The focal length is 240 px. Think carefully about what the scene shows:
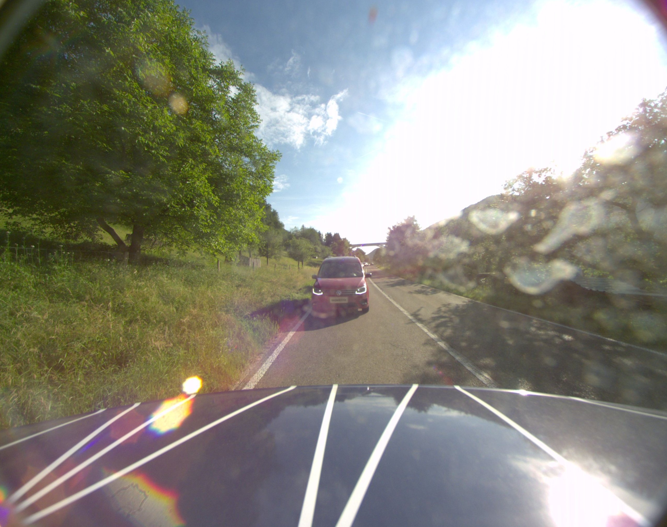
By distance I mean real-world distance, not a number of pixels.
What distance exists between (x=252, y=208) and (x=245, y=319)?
18.1 ft

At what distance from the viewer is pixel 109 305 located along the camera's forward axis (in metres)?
5.08

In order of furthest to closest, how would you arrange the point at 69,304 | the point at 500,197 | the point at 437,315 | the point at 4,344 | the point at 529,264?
the point at 500,197 > the point at 529,264 > the point at 437,315 > the point at 69,304 > the point at 4,344

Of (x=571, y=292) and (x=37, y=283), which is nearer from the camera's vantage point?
(x=37, y=283)

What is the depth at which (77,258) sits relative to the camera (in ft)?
28.0

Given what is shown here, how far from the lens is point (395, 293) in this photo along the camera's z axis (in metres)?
12.3

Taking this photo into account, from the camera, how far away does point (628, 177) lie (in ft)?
24.3

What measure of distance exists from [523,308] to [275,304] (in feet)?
26.0

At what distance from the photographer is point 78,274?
6089 mm

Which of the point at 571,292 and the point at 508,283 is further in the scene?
the point at 508,283

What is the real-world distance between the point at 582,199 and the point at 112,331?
589 inches

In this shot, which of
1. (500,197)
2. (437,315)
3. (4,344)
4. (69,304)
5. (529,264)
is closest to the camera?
(4,344)

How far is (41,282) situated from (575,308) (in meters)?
14.2

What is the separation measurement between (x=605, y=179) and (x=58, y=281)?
1576 centimetres

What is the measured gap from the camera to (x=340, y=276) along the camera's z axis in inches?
368

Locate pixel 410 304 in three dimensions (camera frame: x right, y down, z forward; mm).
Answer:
(2922, 1571, 8972)

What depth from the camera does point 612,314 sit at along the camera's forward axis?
601 cm

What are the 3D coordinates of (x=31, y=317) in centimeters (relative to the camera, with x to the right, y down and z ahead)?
(-522, 93, 413)

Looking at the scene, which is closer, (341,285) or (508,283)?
(341,285)

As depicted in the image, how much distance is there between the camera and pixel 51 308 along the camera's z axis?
4782 mm

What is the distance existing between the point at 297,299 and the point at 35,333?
7.15m

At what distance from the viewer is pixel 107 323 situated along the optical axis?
4.51m

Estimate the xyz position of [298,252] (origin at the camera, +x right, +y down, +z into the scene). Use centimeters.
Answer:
(-560, -163, 3759)
